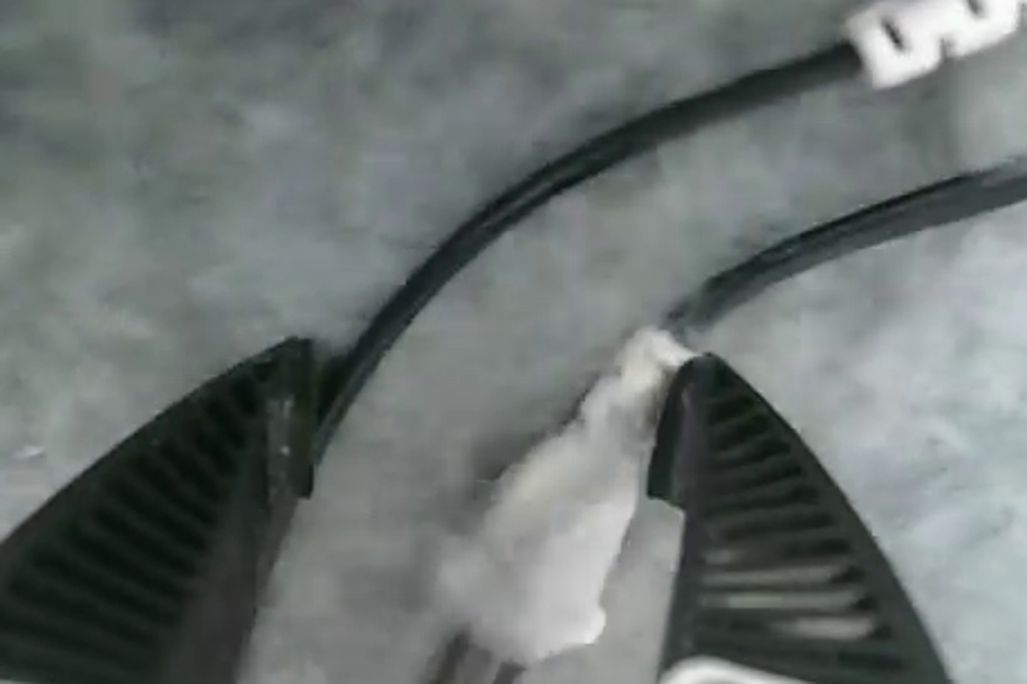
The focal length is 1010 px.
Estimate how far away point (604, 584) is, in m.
0.130
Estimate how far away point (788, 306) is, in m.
0.117
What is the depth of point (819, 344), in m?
0.120
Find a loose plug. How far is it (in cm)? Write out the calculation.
Location: (539, 575)
Opposite edges: (495, 482), (606, 576)
Size in the image = √((606 - 495)² + (576 - 482)²) = 145 px
Real size ≈ 1.9 cm
Distance from the camera = focal length · real size / size in the image = 1010 · 1.9 / 145 = 13.2 cm
